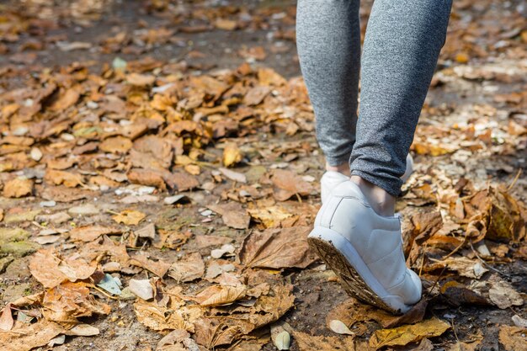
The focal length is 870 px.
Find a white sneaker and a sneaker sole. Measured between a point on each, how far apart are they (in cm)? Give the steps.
White sneaker: pixel (364, 250), depth ≈ 103.7 cm
Sneaker sole: pixel (350, 268), depth ≈ 103.7 cm
Gap in the image plane ≈ 2.8 cm
Depth gap = 103.7 − 103.7 = 0.0 cm
Straight-line distance = √(gap in the image plane² + depth gap²) = √(2.8² + 0.0²) = 2.8 cm
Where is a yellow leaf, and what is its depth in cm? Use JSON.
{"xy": [408, 333], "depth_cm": 110.1}
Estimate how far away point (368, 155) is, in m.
1.016
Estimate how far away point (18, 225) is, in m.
1.366
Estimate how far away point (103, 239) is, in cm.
131.4
